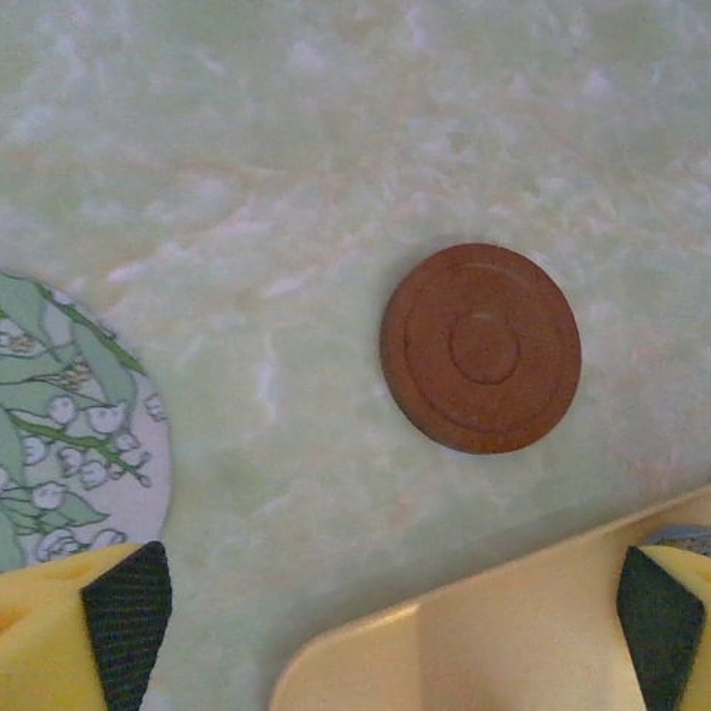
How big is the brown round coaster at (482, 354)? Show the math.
True size ≈ 10.8 cm
Edges: (480, 245), (480, 452)
Apparent size = 452 - 245 = 207 px
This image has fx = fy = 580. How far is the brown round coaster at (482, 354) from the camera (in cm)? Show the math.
Distance from the camera = focal length * true size / apparent size = 580 * 10.8 / 207 = 30.3 cm
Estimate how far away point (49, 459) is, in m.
0.239
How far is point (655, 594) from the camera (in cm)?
8.1
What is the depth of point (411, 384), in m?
0.283
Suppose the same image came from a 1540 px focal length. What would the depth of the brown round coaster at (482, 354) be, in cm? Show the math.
Distance from the camera = focal length * true size / apparent size = 1540 * 10.8 / 207 = 80.3 cm
